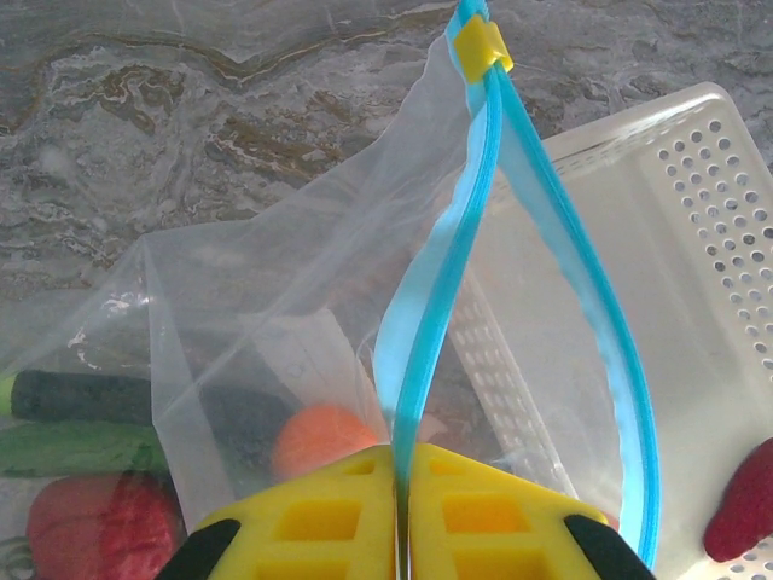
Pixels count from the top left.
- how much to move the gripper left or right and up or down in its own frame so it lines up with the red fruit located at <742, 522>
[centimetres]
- right: 25.3 centimetres / down: 23.0 centimetres
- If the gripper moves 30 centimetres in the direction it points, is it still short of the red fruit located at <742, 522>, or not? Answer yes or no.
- no
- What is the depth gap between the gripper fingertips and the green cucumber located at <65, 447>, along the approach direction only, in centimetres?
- 11.9 centimetres
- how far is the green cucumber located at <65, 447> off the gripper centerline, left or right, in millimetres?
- left: 178 millimetres
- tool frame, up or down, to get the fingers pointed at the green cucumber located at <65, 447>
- down
